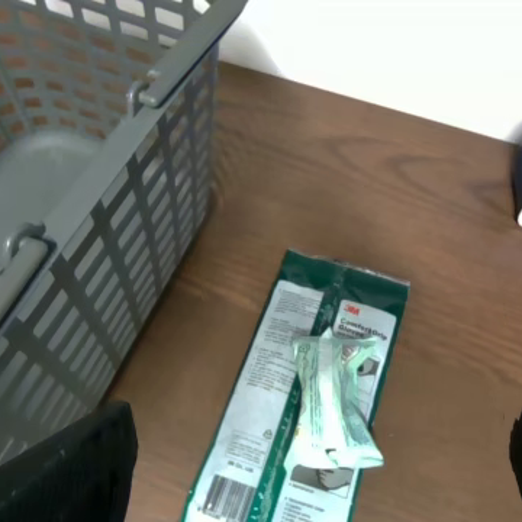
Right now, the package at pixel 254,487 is 34 cm from the gripper tips.
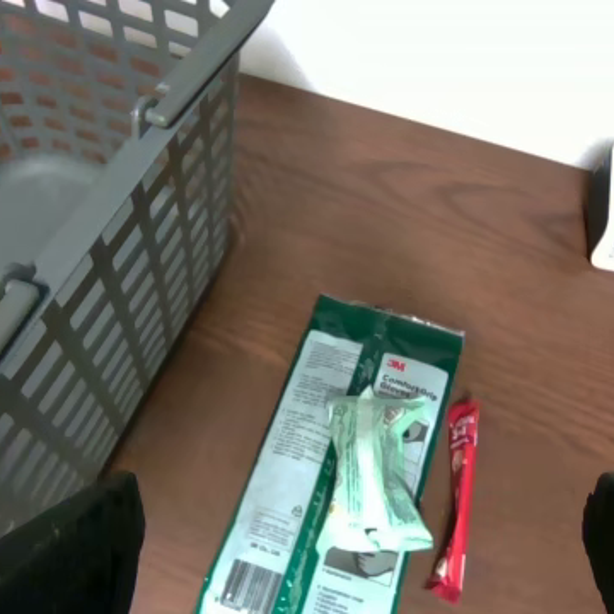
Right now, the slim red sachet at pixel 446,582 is 35 cm from the gripper tips.
